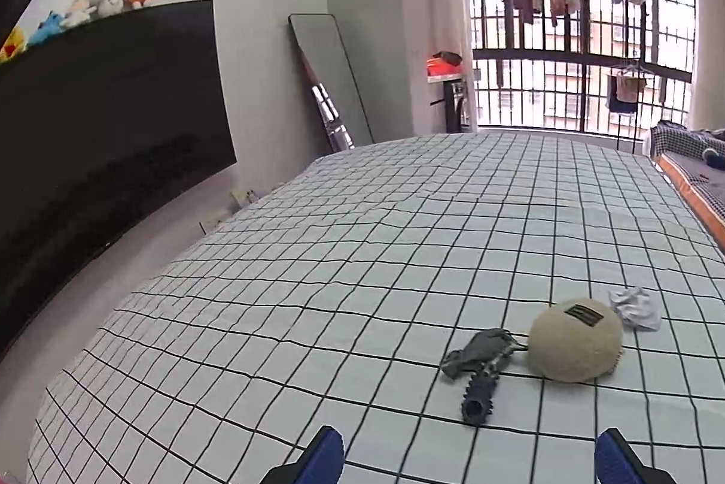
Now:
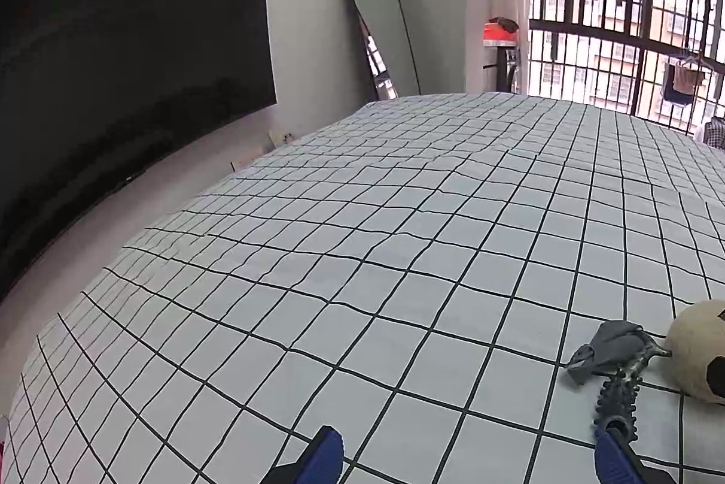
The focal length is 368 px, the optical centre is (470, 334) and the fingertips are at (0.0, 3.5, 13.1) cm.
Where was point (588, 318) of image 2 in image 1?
[469, 330]
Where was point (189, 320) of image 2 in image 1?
[180, 364]
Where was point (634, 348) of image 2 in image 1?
[497, 347]
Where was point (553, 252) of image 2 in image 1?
[449, 281]
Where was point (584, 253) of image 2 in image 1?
[477, 279]
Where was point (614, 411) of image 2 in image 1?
[472, 394]
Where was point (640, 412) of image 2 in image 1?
[503, 396]
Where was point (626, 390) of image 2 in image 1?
[484, 379]
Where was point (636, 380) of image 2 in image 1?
[494, 371]
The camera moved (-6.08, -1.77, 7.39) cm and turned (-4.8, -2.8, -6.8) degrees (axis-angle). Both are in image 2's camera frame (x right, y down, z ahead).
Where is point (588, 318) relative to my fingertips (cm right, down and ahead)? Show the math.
Match in image 1: (469, 330)
Lens distortion: small
Without the rotation = (469, 330) rotated by (4.8, 2.8, 6.8) degrees = (489, 300)
Disparity in x = 489 - 588 = -99 px
Pixels from centre = 489 - 470 = 19 px
Depth = (focal length · move right - pixels from centre · move ahead) / disparity = (368 · (-6.08) - 19 · 7.39) / (-99) = (-2237.44 - 140.41) / (-99) = -2377.85 / (-99) = 24.0 cm
Right of the camera ≈ 8.0 cm
Down from the camera ≈ -1.0 cm
Offset = (right, down, depth) - fingertips = (8.0, -1.0, 24.0) - (0.0, 3.5, 13.1) = (8.0, -4.5, 10.9) cm
Is that point where the fingertips would close? no
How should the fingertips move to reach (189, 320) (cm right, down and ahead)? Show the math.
Match in image 1: (180, 364)
Lens distortion: too large to triangulate
Depth by eye ≈ 22.5 cm
Right of the camera ≈ -21.9 cm
Down from the camera ≈ -1.1 cm
Offset = (right, down, depth) - fingertips = (-21.9, -1.1, 22.5) - (0.0, 3.5, 13.1) = (-21.9, -4.6, 9.4) cm
Is that point where the fingertips would close? no
